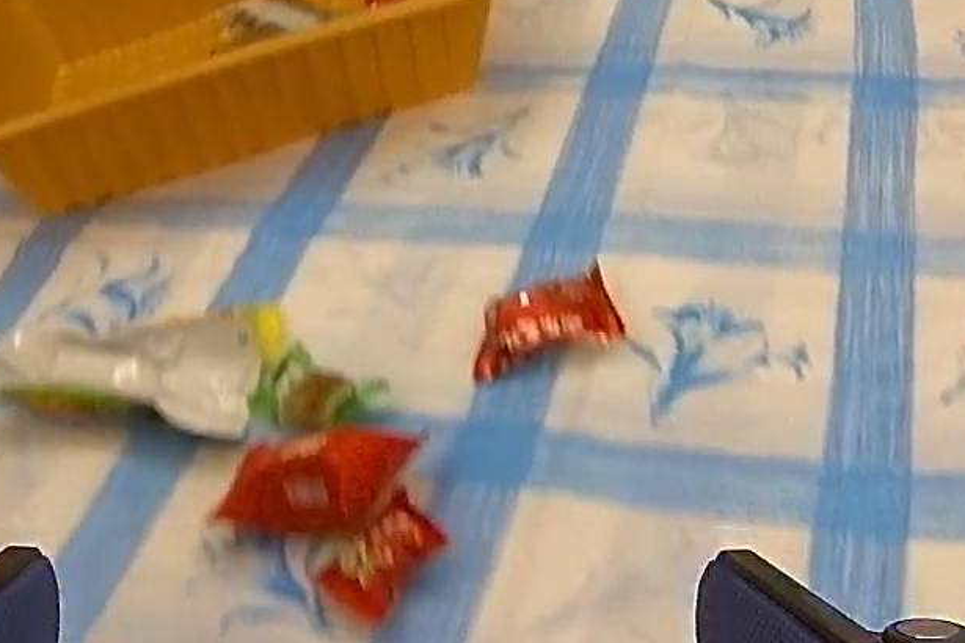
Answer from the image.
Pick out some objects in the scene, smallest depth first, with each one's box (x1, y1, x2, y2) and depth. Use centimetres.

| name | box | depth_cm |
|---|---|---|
| red candy packet | [314, 488, 447, 623] | 33.3 |
| red candy packet | [212, 427, 421, 535] | 34.9 |
| red candy packet | [472, 262, 626, 383] | 40.0 |
| green candy packet | [251, 342, 388, 431] | 40.1 |

